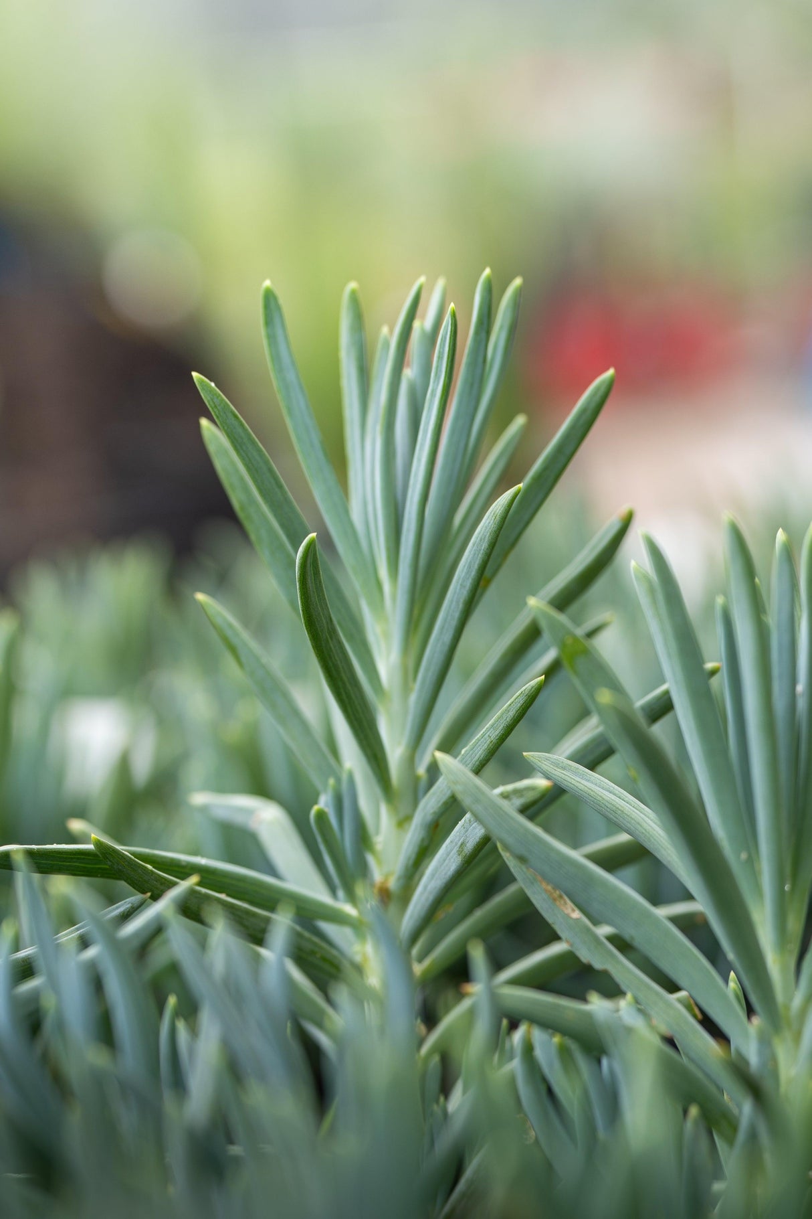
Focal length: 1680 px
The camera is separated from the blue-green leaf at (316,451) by 25 cm.
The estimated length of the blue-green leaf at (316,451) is 5 cm.
